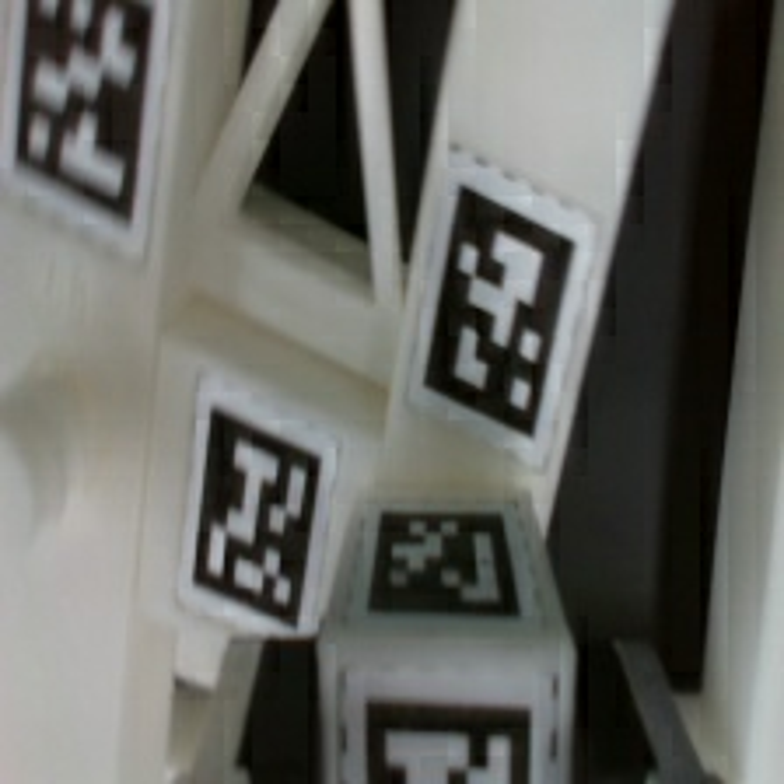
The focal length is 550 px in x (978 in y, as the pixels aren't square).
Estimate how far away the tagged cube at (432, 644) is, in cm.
6.1
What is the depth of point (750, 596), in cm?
18.4
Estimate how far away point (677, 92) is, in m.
0.178
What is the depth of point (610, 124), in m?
0.086
